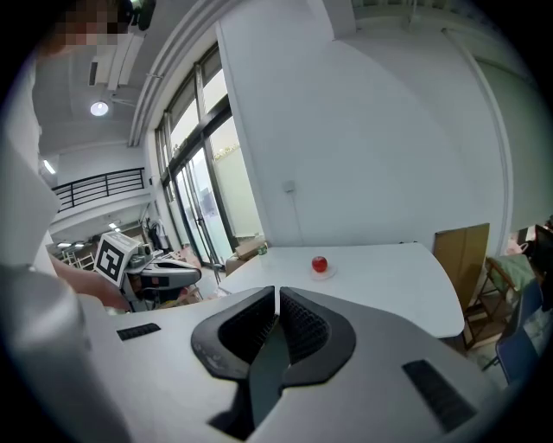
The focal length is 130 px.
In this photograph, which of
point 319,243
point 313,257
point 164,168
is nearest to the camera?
point 313,257

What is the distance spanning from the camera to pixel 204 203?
209.5cm

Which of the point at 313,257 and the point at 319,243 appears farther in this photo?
the point at 319,243

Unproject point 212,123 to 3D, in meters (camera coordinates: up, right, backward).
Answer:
(1.439, -0.942, -1.526)

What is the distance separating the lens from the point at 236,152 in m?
1.522

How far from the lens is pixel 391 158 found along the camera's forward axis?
1.957 feet

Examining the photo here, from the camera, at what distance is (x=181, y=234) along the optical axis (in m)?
3.002

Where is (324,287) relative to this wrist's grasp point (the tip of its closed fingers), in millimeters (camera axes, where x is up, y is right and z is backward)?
(-224, 208, -391)

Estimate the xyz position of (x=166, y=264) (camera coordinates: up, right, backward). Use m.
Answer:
(-0.087, -0.226, -0.214)

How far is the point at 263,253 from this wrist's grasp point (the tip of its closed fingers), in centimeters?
77.0

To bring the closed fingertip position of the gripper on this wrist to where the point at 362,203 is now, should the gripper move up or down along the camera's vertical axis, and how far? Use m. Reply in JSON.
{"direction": "up", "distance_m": 0.171}

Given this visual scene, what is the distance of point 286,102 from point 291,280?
4.019ft

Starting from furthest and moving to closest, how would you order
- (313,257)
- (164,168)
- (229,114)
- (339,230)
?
(164,168)
(229,114)
(339,230)
(313,257)

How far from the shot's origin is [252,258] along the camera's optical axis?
100.4 centimetres

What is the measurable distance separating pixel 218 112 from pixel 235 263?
6.378 feet

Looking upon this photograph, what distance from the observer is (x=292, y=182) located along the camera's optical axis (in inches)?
38.36

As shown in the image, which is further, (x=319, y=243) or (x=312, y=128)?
(x=319, y=243)

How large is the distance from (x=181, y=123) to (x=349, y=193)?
11.326ft

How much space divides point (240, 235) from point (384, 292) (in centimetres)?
175.1

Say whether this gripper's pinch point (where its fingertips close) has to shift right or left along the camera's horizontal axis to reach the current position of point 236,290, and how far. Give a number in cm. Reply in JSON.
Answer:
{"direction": "left", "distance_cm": 20.7}

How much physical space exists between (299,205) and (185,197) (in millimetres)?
2563

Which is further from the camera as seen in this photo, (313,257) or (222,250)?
(222,250)

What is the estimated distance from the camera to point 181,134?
2.082 meters

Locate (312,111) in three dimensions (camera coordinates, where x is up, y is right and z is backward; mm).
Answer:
(780, 252, -742)

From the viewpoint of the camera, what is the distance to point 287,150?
920 millimetres

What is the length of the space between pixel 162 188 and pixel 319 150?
4.122 m

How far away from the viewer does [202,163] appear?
188.7 cm
